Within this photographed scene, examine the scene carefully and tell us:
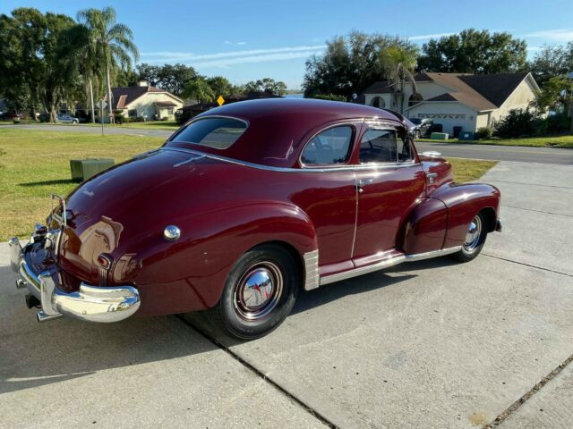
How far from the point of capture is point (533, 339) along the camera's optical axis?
3334 mm

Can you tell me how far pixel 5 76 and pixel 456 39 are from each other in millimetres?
57059

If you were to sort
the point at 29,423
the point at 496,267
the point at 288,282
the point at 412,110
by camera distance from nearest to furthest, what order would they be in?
the point at 29,423 → the point at 288,282 → the point at 496,267 → the point at 412,110

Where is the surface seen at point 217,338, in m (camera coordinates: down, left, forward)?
(0.92, 0.52, 3.29)

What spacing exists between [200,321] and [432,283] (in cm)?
229

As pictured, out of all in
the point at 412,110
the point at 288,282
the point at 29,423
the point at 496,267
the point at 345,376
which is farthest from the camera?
the point at 412,110

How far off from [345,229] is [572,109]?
123ft

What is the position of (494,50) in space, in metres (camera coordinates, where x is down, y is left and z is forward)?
(-22.10, -28.00, 59.47)

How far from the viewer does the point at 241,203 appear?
3000 mm

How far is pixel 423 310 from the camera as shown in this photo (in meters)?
3.79

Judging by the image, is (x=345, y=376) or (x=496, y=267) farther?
(x=496, y=267)

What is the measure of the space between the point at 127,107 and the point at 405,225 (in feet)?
221

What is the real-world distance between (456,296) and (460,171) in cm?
918

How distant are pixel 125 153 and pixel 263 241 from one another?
15.6 metres

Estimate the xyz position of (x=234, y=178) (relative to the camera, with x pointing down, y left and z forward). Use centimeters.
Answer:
(-26, 37, 312)

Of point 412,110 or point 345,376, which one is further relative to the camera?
point 412,110

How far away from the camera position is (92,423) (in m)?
2.37

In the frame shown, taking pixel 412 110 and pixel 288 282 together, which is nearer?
pixel 288 282

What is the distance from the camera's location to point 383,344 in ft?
10.6

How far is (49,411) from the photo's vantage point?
2457mm

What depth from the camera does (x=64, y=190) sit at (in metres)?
8.60

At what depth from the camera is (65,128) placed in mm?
39469

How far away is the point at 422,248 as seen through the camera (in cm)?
423
